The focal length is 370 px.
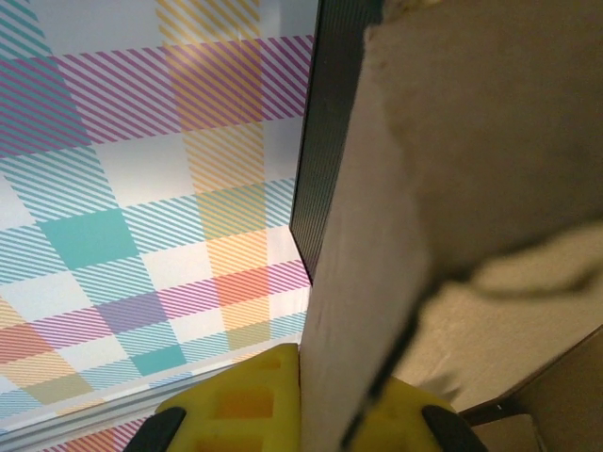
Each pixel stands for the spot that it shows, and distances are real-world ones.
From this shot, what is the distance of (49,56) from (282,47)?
20.0 centimetres

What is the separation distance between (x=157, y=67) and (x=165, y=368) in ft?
1.976

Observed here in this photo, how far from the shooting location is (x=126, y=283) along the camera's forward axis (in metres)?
0.526

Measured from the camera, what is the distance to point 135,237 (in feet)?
1.544

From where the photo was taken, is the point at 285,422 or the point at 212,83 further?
the point at 212,83

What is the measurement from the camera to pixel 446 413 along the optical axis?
0.062 m

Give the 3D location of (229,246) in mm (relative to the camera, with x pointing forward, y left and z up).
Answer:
(539, 98, -28)

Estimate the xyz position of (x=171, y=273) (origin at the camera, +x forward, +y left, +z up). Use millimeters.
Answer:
(541, 185, -68)

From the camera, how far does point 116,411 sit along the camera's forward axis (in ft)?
2.458

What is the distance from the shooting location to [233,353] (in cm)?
77.8

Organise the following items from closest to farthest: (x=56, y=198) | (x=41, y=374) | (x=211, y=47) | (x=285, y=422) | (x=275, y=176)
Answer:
(x=285, y=422)
(x=211, y=47)
(x=56, y=198)
(x=275, y=176)
(x=41, y=374)

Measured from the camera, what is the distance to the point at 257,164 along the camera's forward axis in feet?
1.471

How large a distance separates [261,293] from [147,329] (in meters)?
0.199

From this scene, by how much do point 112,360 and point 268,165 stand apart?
1.552 feet

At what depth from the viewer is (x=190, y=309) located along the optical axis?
2.032 feet

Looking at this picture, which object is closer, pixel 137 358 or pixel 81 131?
pixel 81 131

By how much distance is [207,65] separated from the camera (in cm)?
34.8
